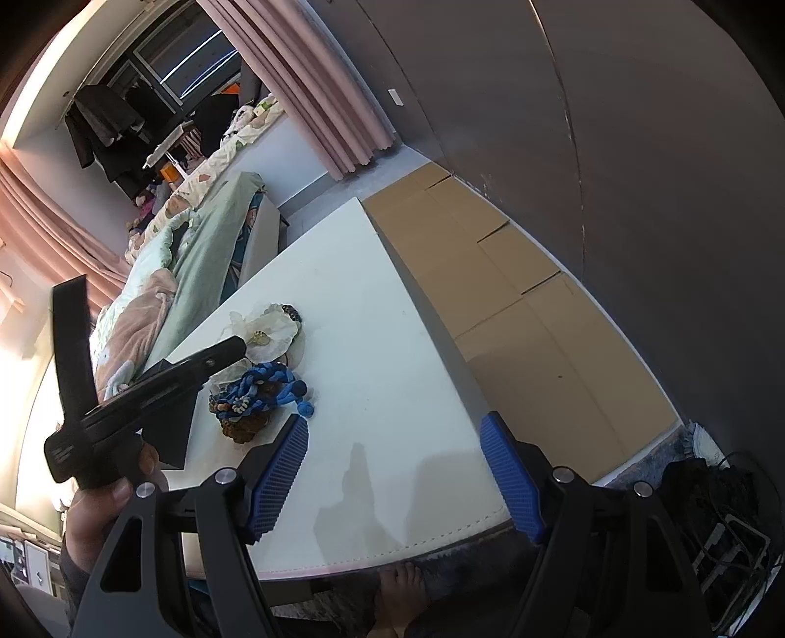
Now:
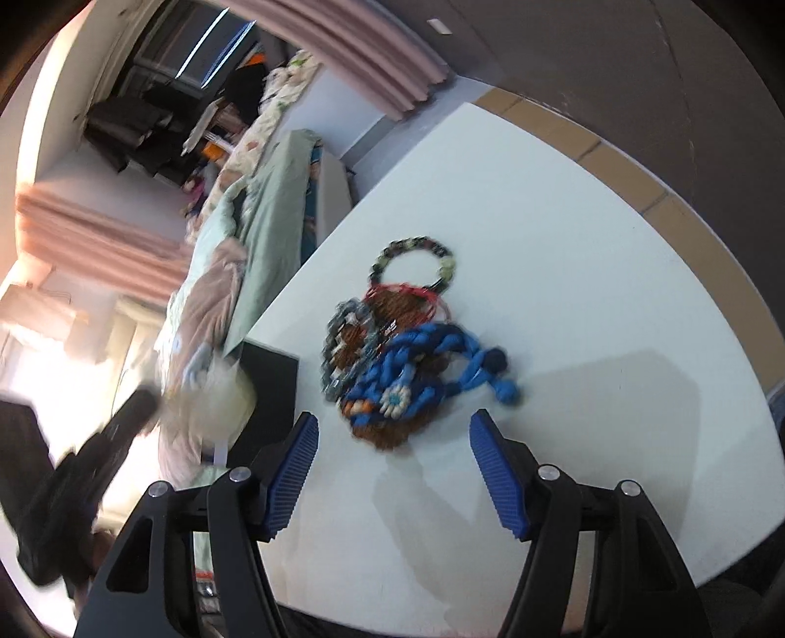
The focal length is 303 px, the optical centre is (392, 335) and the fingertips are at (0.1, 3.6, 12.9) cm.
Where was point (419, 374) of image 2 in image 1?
[259, 393]
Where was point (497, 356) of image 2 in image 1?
[299, 385]
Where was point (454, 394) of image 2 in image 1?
[274, 406]
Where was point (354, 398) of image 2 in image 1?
[220, 401]
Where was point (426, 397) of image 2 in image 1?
[256, 405]
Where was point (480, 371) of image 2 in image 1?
[289, 394]
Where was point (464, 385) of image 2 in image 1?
[279, 401]
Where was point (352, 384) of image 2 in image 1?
[223, 393]
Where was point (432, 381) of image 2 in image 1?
[263, 395]
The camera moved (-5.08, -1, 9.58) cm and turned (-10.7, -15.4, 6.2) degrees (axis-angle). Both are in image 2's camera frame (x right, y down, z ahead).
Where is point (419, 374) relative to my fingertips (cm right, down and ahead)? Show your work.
Same point in image 1: (259, 393)
Lens distortion: too large to triangulate
Estimated depth ≈ 13.7 cm
Right of the camera = (x - centre x) · depth / focal length = (419 - 392) · 13.7 / 303 = 1.2 cm
Down from the camera = (y - centre y) · depth / focal length = (374 - 335) · 13.7 / 303 = 1.8 cm
Offset = (right, down, depth) - fingertips = (1.2, 1.8, 13.7) - (0.1, 3.6, 12.9) = (1.1, -1.8, 0.8) cm
If I closed now, would that point be between the fingertips? maybe
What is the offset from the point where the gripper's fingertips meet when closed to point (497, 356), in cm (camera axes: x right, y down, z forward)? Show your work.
Same point in image 1: (299, 385)
Lens distortion: too large to triangulate
Estimated depth ≈ 12.2 cm
Right of the camera ≈ 4.4 cm
Down from the camera ≈ 0.8 cm
Offset = (right, down, depth) - fingertips = (4.4, 0.8, 12.2) - (0.1, 3.6, 12.9) = (4.3, -2.8, -0.7) cm
If I closed now, would that point be between the fingertips? no
